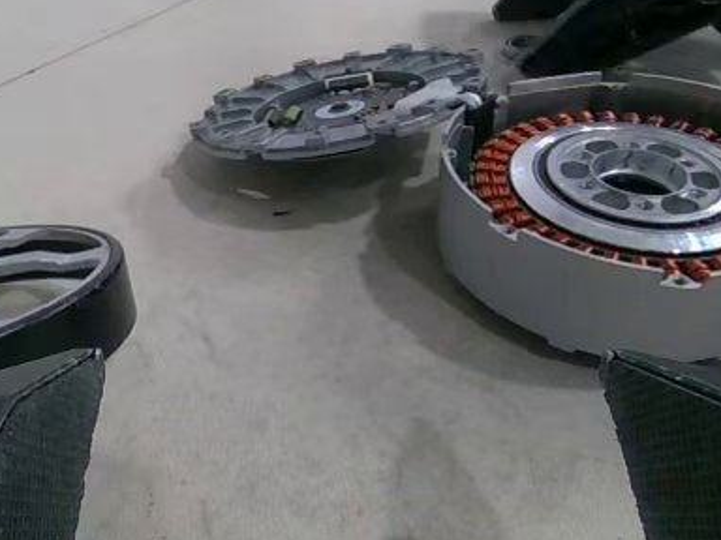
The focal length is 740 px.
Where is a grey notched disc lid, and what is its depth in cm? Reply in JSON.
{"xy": [327, 109], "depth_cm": 22.8}
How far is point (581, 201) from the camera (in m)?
0.16
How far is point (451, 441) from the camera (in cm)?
14.1
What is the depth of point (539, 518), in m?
0.13
